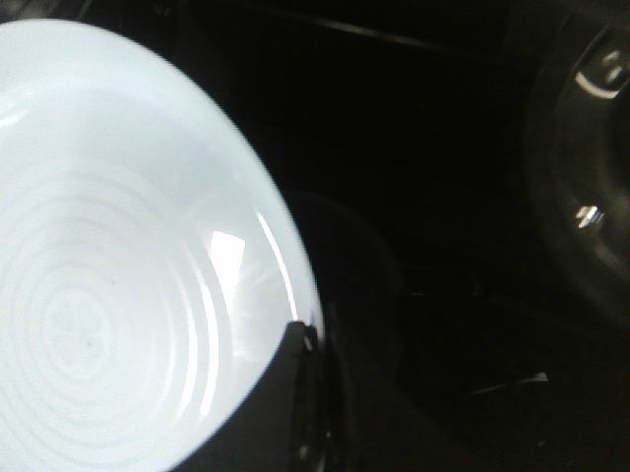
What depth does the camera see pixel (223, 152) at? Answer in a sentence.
Pixel (223, 152) lies at roughly 126 mm from the camera.
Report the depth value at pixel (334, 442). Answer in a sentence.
From where the picture was taken, pixel (334, 442) is about 74 mm away.
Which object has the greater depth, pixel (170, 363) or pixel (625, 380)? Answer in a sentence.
Between pixel (170, 363) and pixel (625, 380), the one lying at greater depth is pixel (625, 380).
